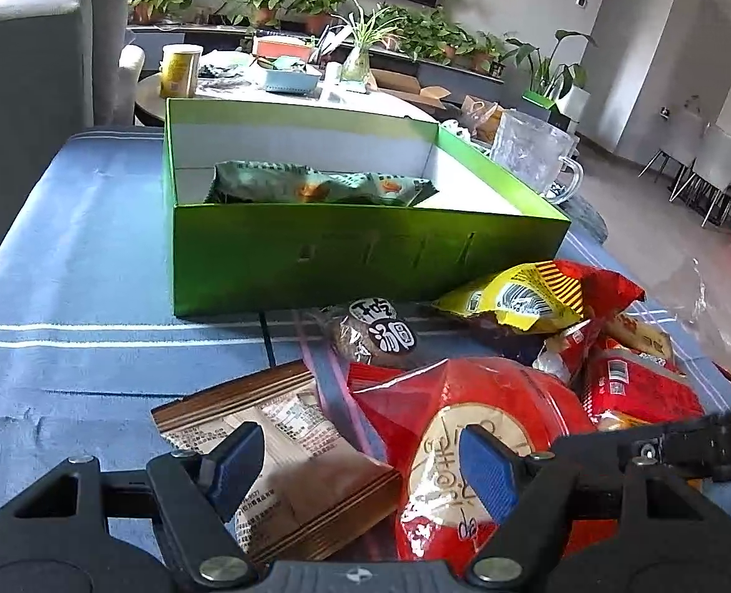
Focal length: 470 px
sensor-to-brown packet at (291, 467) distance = 0.161 m.
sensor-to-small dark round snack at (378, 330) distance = 0.236 m.
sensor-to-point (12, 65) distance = 0.357 m.
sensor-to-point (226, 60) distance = 1.084 m.
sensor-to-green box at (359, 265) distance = 0.272 m.
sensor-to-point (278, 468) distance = 0.160 m.
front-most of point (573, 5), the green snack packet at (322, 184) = The green snack packet at (322, 184).
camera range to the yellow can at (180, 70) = 0.839 m.
